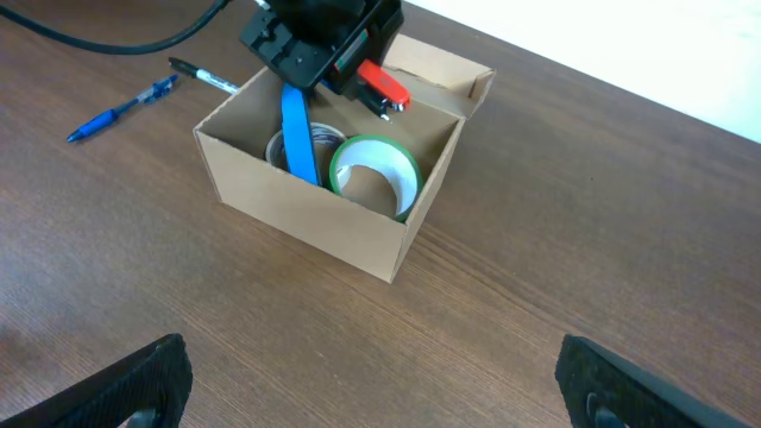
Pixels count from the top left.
> Is the gripper lined up with the masking-tape roll @ (x=373, y=152) to within 46 mm? Answer yes or no.
Yes.
> How far forward must the end effector still travel before its fingertips draw level with the masking-tape roll @ (x=373, y=152) (mm)?
Around 296 mm.
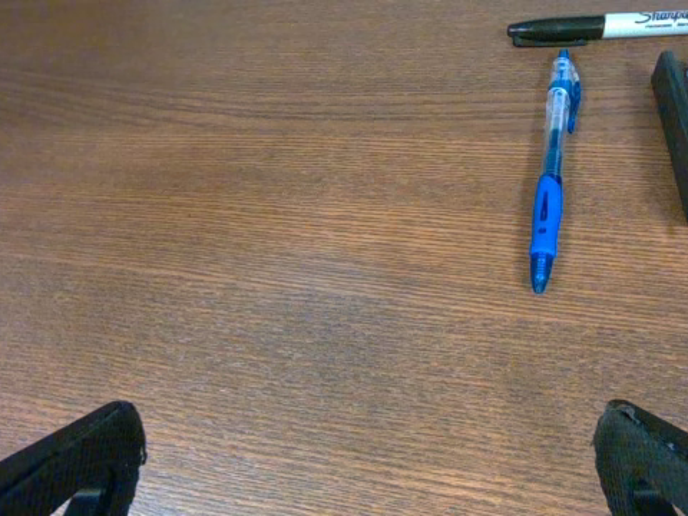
> How far forward must the end effector still travel before its fingertips draw level with the blue pen @ (x=564, y=98) (mm)?
Around 174 mm.
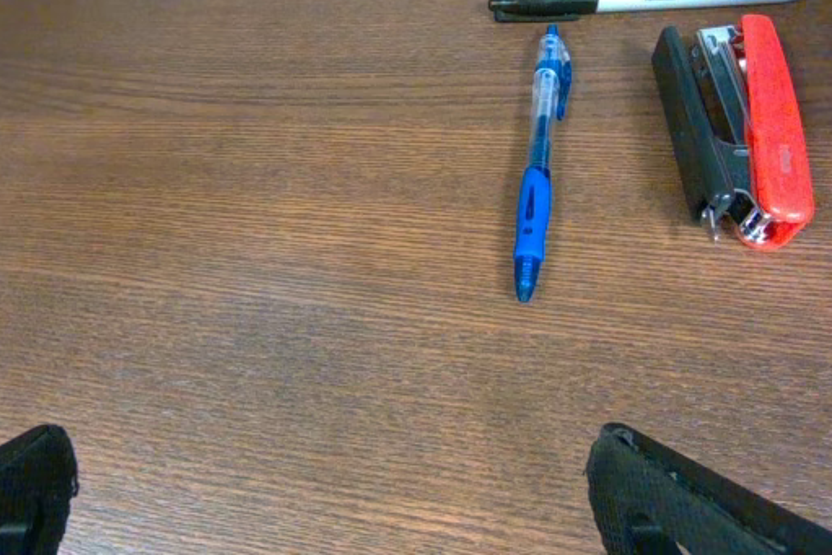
> How far forward must the end effector still travel before its fingertips draw level with the stapler @ (x=722, y=75) (mm)?
Around 147 mm.
